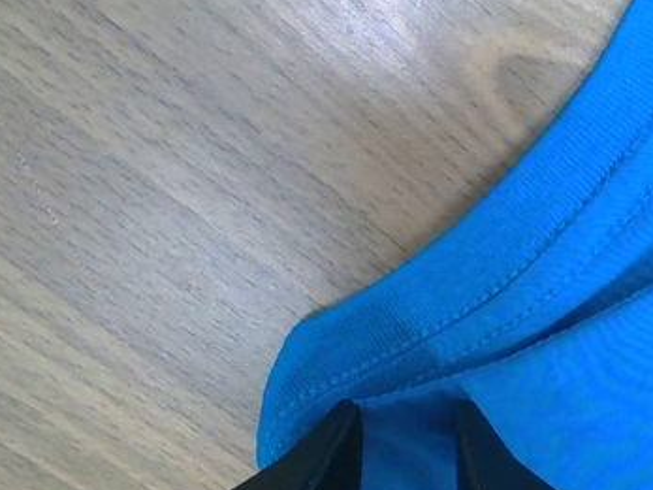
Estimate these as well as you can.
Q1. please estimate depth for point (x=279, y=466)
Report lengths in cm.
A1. About 10.6 cm

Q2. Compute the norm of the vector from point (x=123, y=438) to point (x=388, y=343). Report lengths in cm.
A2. About 6.2 cm

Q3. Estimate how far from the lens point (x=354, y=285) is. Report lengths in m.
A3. About 0.146 m

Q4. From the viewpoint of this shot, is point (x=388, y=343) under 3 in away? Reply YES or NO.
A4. NO

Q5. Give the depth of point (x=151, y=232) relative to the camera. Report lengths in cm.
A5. About 15.1 cm

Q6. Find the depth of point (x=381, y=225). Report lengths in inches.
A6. About 5.6 in

